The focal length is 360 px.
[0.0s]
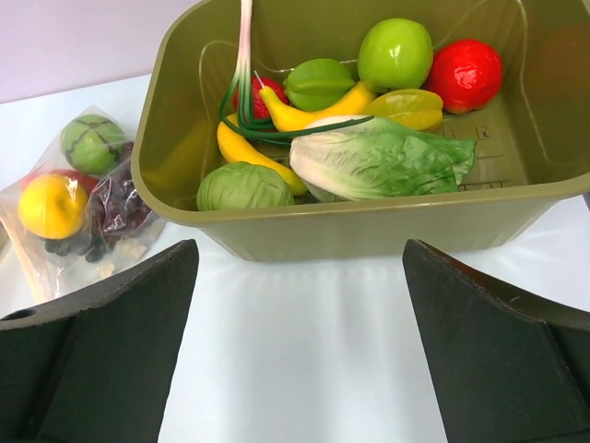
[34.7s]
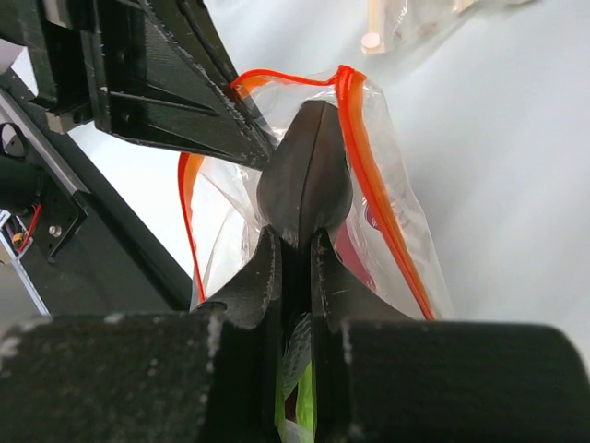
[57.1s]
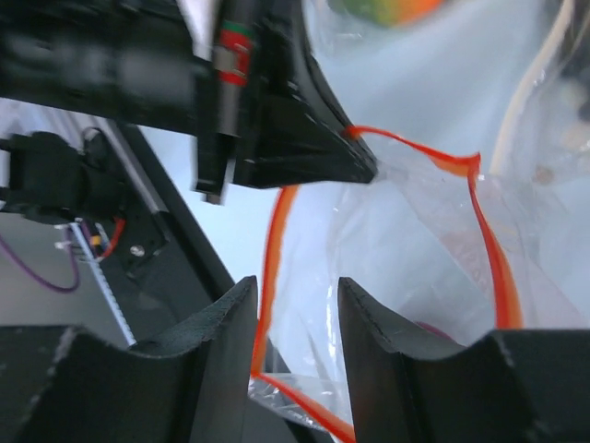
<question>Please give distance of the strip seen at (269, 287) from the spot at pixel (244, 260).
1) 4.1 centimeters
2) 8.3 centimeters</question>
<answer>1</answer>
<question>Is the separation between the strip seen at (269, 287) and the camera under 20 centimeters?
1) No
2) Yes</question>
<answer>1</answer>
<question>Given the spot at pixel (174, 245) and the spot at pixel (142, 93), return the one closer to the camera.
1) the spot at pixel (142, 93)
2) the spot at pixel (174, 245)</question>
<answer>1</answer>
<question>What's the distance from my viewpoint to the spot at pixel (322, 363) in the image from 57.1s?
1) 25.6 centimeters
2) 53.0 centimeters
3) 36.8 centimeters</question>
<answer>3</answer>
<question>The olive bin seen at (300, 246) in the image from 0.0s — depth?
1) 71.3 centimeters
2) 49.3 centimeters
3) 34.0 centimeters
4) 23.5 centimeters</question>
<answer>3</answer>
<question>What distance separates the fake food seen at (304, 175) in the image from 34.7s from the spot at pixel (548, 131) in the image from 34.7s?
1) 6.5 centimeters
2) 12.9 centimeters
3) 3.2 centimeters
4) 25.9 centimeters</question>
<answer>4</answer>
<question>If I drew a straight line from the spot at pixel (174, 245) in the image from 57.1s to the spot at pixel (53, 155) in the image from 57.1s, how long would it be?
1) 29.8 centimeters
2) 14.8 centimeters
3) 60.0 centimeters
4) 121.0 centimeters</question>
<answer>2</answer>
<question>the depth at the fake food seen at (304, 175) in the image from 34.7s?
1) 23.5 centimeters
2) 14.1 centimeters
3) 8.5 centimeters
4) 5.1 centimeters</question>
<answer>2</answer>
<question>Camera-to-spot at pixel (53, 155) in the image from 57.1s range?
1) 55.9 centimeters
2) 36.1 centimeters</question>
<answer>2</answer>
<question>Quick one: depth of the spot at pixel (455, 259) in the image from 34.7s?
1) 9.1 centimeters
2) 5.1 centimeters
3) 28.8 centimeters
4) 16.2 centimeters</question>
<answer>3</answer>
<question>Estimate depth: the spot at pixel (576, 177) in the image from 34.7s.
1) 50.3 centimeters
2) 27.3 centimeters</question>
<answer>2</answer>
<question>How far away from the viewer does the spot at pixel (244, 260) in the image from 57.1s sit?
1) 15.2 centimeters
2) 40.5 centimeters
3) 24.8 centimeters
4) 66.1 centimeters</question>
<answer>2</answer>
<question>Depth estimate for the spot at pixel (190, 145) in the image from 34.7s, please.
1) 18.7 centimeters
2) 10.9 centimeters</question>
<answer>1</answer>
